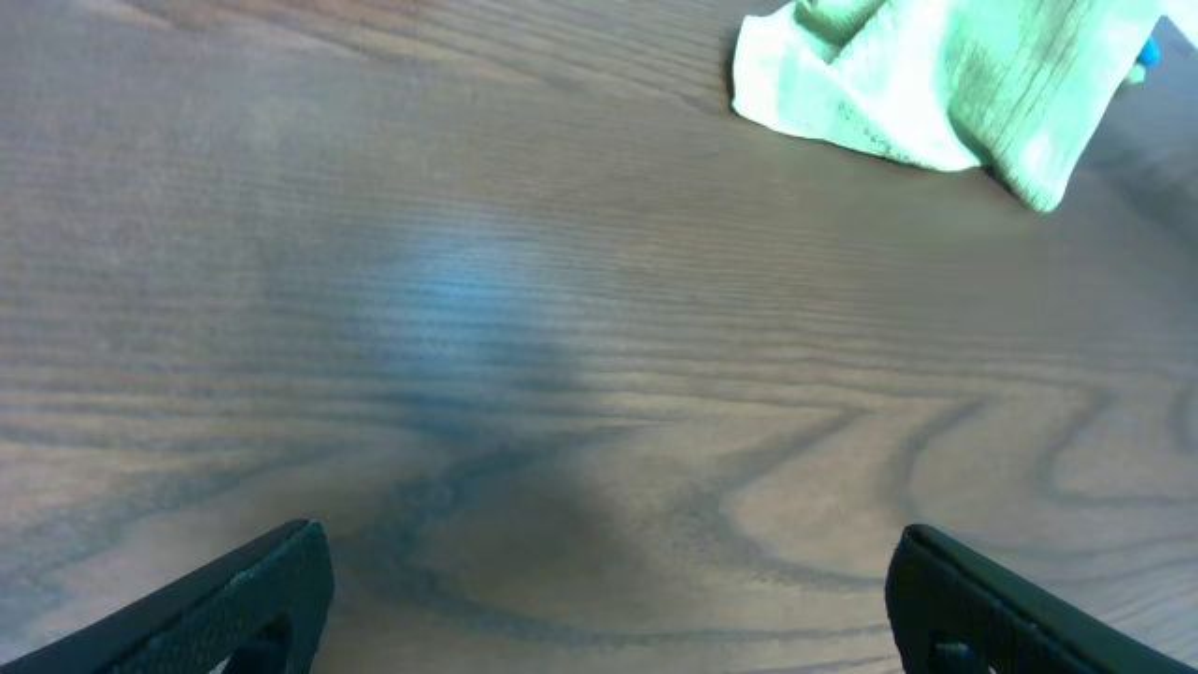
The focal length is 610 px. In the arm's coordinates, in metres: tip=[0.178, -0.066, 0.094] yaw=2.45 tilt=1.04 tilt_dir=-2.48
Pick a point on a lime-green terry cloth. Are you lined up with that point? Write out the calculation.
Lime-green terry cloth: at (949, 85)
Spot straight below the gripper: (475, 623)
Gap right in the picture: about 0.272 m
Gap up in the picture: about 0.335 m
Picture right, in the arm's axes = (cos(yaw), sin(yaw)) = (cos(2.45), sin(2.45)) = (-0.770, 0.638)
Picture up, in the arm's axes = (-sin(yaw), cos(yaw)) = (-0.638, -0.770)
Move = gap right * picture right + gap up * picture up = 0.272 * (-0.770, 0.638) + 0.335 * (-0.638, -0.770) = (-0.423, -0.084) m
Goal = tip + move = (0.178, -0.066) + (-0.423, -0.084) = (-0.245, -0.150) m
Distance to move = sqrt((-0.423)^2 + (-0.084)^2) = 0.431 m
Lined up (within 0.02 m)? 0.431 >= 0.02, so no
